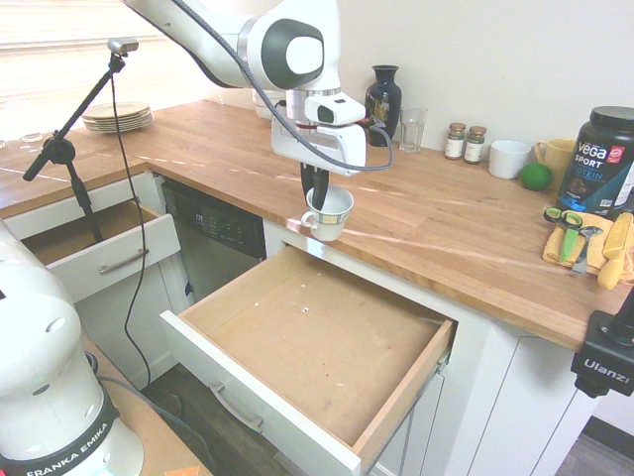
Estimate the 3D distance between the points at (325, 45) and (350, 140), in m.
0.138
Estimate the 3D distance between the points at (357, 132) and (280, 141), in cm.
16.9
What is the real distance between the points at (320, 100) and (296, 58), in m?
0.089
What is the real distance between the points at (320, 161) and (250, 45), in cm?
21.1
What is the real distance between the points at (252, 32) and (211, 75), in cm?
11.3
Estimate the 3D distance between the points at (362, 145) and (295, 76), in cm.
14.9
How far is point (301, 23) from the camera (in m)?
0.504
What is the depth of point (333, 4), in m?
0.551
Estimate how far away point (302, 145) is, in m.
0.662
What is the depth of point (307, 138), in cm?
65.0
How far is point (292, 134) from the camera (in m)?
0.674
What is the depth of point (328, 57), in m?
0.566
